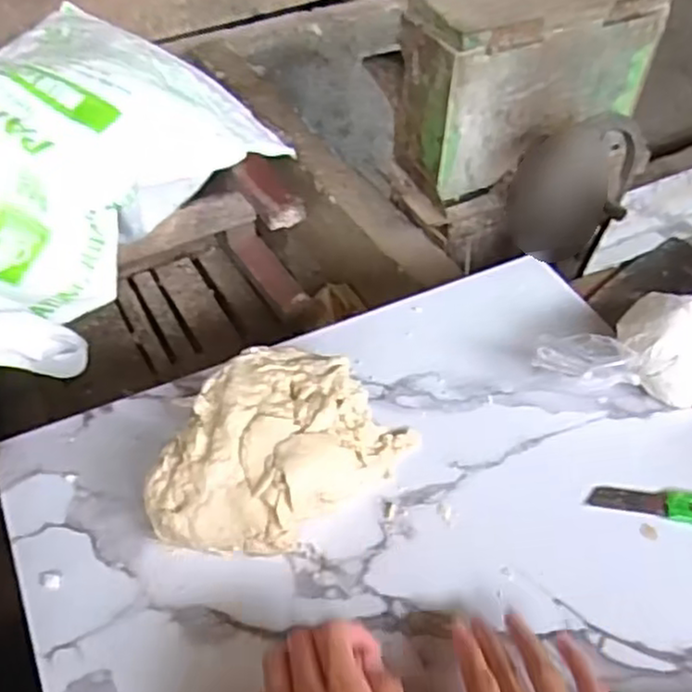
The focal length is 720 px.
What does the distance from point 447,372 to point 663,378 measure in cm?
16.3

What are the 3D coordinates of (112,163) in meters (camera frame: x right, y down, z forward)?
(-0.288, -0.225, 0.915)

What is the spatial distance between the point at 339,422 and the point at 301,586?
111mm

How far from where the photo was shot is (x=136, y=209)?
0.970 m

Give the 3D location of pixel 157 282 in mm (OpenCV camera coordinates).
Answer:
(-315, -106, 1224)

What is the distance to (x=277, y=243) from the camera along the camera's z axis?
1.303 metres

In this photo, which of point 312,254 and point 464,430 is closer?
point 464,430

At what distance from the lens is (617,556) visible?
0.474 meters

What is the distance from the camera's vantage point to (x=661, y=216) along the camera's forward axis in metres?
1.997

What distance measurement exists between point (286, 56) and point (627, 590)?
1371 mm

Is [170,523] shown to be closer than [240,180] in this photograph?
Yes

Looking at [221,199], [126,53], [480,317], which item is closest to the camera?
[480,317]

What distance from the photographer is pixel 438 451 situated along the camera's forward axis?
532 mm

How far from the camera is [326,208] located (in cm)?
115.6

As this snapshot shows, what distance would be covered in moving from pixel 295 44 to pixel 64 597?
1352 mm

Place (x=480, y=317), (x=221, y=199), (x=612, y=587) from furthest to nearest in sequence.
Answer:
1. (x=221, y=199)
2. (x=480, y=317)
3. (x=612, y=587)

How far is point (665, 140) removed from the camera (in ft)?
7.363

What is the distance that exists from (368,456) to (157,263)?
847 millimetres

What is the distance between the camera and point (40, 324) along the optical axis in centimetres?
82.0

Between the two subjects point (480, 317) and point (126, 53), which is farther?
point (126, 53)

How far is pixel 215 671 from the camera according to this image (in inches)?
16.90

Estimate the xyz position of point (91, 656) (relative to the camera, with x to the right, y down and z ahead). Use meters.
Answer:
(-0.155, 0.189, 0.436)

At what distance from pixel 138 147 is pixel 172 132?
0.053 meters
